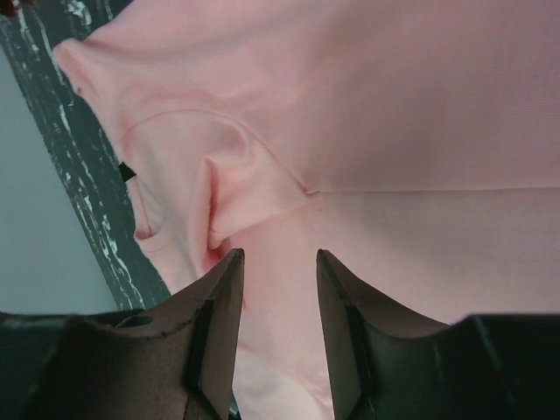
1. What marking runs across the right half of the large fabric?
A thin, nearly straight line that looks like a seam or the edge of a fold runs across it.
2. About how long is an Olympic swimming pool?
An Olympic swimming pool is 50 metres long.
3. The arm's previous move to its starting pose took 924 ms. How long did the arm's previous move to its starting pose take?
It took 924 ms.
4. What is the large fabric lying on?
It is lying on a dark surface with pale, marble-like streaks.
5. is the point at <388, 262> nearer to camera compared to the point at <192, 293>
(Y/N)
N
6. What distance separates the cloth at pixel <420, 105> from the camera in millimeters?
Around 123 mm.
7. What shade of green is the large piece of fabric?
It's pink, not green.
